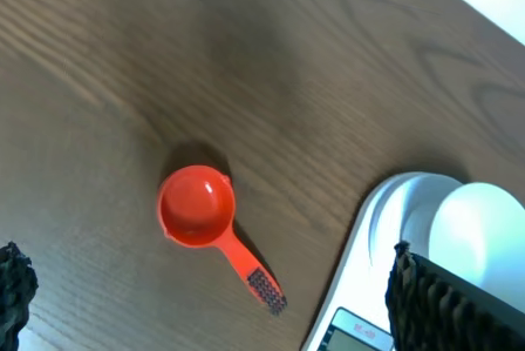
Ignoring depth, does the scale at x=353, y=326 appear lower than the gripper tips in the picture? Yes
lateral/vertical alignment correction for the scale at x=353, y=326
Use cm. 12.3 cm right and 22.2 cm down
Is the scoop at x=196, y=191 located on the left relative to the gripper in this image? Yes
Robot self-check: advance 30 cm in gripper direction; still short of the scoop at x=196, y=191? No
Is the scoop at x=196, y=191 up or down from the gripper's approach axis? Down
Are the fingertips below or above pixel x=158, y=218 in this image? Below
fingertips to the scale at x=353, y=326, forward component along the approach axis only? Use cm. 15.6 cm
